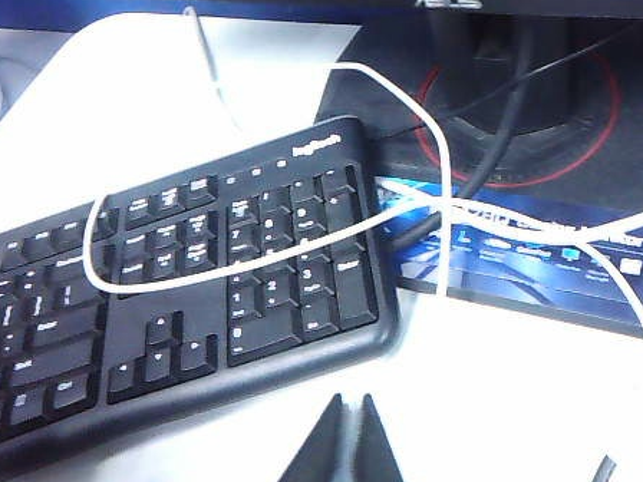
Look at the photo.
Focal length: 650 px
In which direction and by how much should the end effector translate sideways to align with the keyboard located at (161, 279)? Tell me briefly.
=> Roughly 127 millimetres left.
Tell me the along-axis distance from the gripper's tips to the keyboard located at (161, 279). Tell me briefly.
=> Something like 194 millimetres.
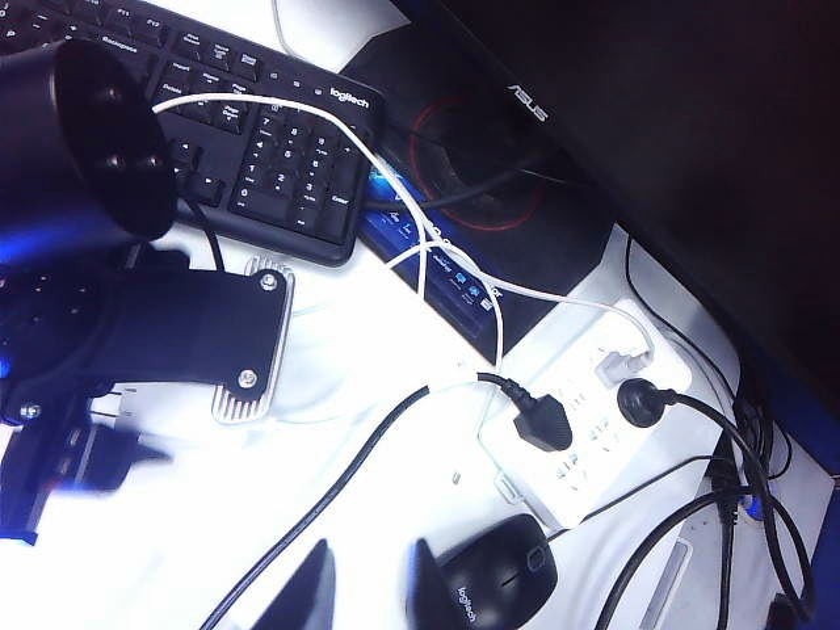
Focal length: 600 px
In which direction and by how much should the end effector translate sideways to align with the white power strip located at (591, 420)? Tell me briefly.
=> Roughly 123 millimetres right.
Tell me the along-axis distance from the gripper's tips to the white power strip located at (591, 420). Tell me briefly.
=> Something like 272 millimetres.
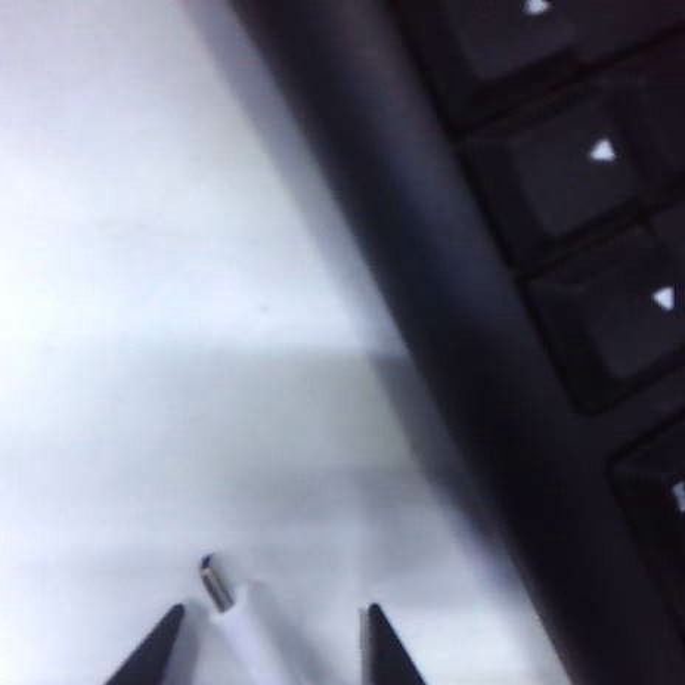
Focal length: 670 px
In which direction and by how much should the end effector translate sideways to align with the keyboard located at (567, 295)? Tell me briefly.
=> Roughly 37 millimetres right.
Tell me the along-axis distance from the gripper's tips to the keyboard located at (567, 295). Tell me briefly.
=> Something like 14 millimetres.
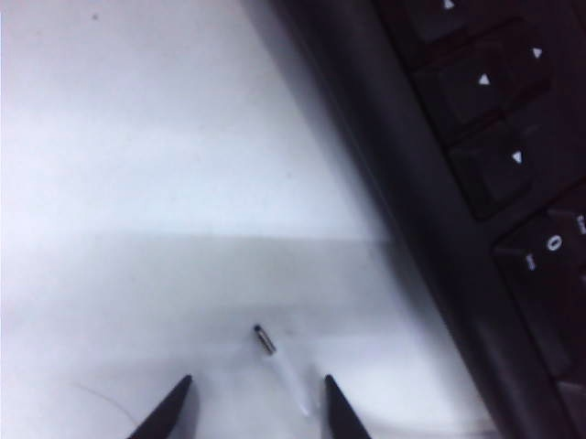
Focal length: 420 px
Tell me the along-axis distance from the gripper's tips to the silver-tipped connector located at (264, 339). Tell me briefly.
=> Something like 14 millimetres.
